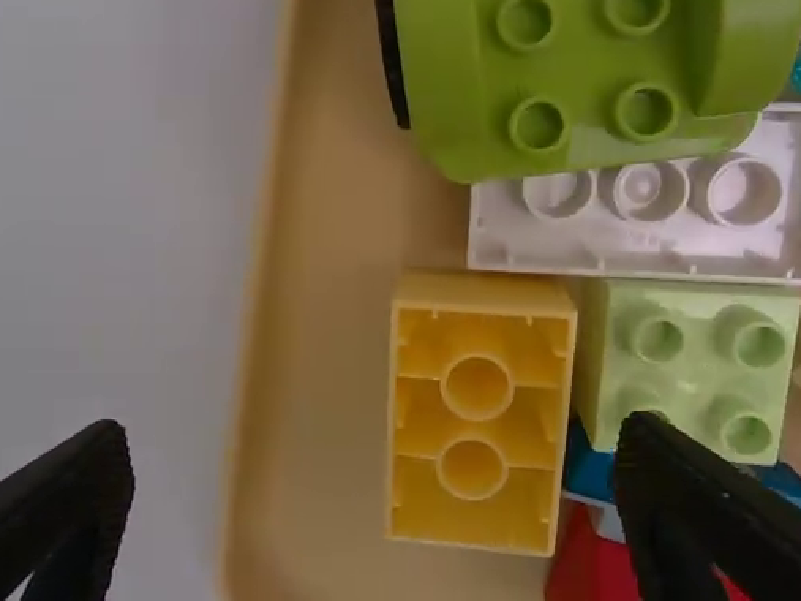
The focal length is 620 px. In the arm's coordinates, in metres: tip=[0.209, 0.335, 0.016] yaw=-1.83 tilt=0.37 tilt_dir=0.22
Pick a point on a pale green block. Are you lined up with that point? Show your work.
Pale green block: at (692, 370)
Spot straight below the gripper: (395, 390)
Gap right in the picture ~ 0.056 m
Gap up in the picture ~ 0.004 m
Picture right, in the arm's axes = (cos(yaw), sin(yaw)) = (cos(-1.83), sin(-1.83)) = (-0.256, -0.967)
Picture up, in the arm's axes = (-sin(yaw), cos(yaw)) = (0.967, -0.256)
Move = gap right * picture right + gap up * picture up = 0.056 * (-0.256, -0.967) + 0.004 * (0.967, -0.256) = (-0.010, -0.055) m
New position = tip + move = (0.209, 0.335) + (-0.010, -0.055) = (0.199, 0.280) m
Distance to move = sqrt((-0.010)**2 + (-0.055)**2) = 0.056 m
Lined up (within 0.02 m)? 0.056 >= 0.02, so no
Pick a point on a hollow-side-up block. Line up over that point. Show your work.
Hollow-side-up block: at (476, 412)
Spot straight below the gripper: (395, 390)
Gap right in the picture ~ 0.016 m
Gap up in the picture ~ -0.004 m
Picture right, in the arm's axes = (cos(yaw), sin(yaw)) = (cos(-1.83), sin(-1.83)) = (-0.256, -0.967)
Picture up, in the arm's axes = (-sin(yaw), cos(yaw)) = (0.967, -0.256)
Move = gap right * picture right + gap up * picture up = 0.016 * (-0.256, -0.967) + (-0.004) * (0.967, -0.256) = (-0.008, -0.014) m
New position = tip + move = (0.209, 0.335) + (-0.008, -0.014) = (0.201, 0.321) m
Distance to move = sqrt((-0.008)**2 + (-0.014)**2) = 0.016 m
Lined up already (within 0.02 m)? 0.016 < 0.02, so yes
